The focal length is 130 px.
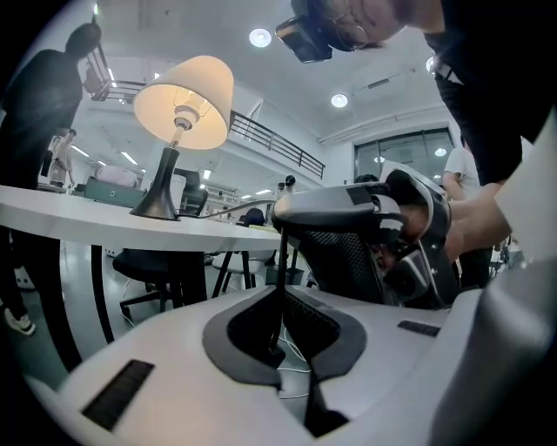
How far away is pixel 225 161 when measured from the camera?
3.339 m

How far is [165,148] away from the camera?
0.181 m

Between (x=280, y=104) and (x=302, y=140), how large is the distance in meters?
1.487

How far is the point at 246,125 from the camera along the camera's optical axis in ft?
10.267

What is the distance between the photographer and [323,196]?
0.314 ft

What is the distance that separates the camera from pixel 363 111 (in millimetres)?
3112

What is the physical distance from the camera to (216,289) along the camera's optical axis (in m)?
0.796

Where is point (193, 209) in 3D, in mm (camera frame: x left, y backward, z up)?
(736, -1024, 116)

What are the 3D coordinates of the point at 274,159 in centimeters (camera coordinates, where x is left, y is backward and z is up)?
(11.0, -349.4, 177.9)

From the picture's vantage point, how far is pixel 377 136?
3349 millimetres

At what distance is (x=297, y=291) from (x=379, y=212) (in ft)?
0.286

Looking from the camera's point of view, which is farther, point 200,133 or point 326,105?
point 326,105

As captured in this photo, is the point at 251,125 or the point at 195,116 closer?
the point at 195,116

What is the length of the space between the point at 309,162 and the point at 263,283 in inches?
171.92

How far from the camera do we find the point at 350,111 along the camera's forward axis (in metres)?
3.439

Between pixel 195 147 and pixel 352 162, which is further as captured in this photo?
pixel 352 162

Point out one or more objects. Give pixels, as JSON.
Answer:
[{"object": "office chair", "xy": [153, 270]}, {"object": "white table", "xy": [78, 216]}, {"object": "lamp", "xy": [184, 91]}]

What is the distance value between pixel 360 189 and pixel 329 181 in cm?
524.2
